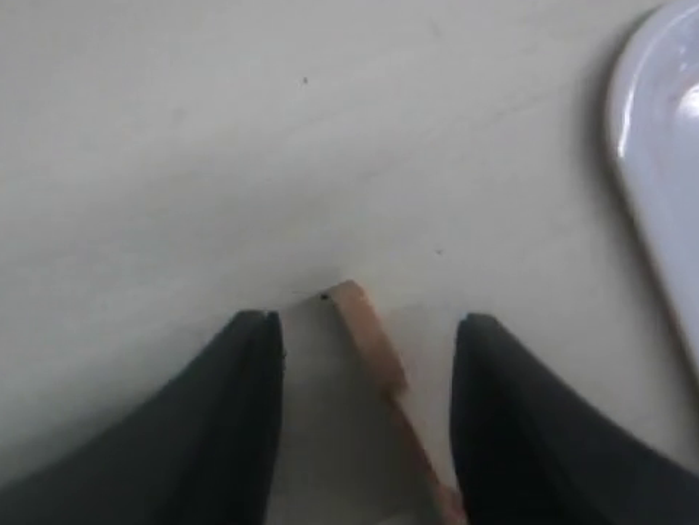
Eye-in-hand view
**Question:** Camera-to-point (208, 117) range? A rough figure will do.
**Answer:** Somewhere near 15cm.

**Question:** Where in the image do you see a lone stick, and how far from the camera (in cm)?
**Answer:** (385, 371), 15cm

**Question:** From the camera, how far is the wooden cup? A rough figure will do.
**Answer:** I can't answer that: there isn't a wooden cup in the photo.

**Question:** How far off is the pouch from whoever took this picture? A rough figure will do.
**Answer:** I can't see the pouch here.

